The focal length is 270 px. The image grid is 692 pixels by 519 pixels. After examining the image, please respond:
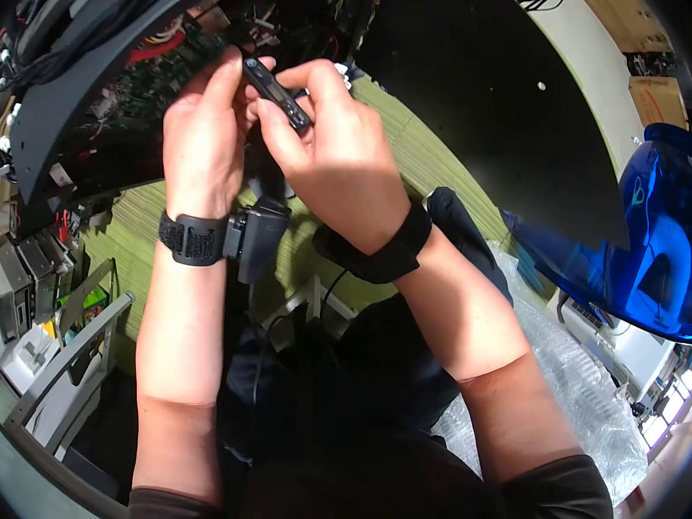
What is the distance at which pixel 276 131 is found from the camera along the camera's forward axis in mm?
151

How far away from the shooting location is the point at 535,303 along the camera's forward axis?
540 millimetres

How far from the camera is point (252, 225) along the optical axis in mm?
178

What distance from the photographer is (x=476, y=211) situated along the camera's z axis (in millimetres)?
753

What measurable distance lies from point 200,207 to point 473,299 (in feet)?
0.685

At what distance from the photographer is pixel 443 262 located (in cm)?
18.0

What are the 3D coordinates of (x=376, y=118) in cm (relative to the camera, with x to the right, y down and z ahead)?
(1.9, -8.3, 14.1)

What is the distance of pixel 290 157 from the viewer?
0.152 m

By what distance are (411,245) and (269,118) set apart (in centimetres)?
12.4

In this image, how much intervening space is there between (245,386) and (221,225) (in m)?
0.247

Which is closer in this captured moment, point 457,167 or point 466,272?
point 466,272

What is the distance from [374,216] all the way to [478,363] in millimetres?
173

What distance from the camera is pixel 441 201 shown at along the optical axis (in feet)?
1.403

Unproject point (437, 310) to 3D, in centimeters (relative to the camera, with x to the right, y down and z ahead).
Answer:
(7.1, 3.9, 19.4)

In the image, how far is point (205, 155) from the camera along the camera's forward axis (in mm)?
134

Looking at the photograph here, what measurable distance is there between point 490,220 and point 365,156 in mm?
787

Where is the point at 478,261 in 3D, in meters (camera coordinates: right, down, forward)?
(0.169, 0.002, 0.310)

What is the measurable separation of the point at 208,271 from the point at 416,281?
0.150m

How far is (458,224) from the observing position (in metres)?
0.371
